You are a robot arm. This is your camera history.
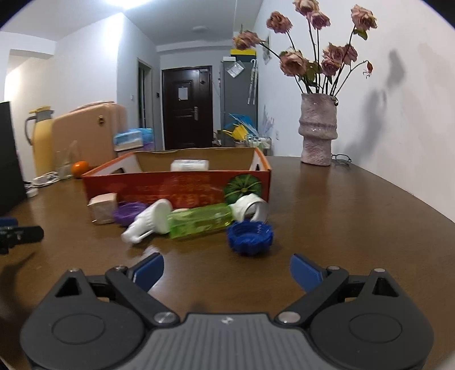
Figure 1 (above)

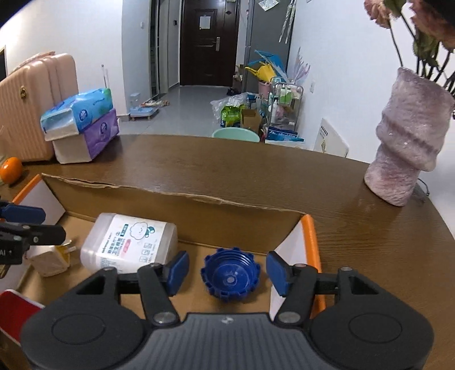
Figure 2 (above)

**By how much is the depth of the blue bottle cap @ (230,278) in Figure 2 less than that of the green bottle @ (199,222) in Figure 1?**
2.9 in

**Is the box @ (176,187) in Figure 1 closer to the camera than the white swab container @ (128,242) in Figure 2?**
No

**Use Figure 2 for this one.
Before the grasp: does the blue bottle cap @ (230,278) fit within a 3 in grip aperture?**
Yes

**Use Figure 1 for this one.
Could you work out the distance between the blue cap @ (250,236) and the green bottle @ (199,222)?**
About 2.7 in

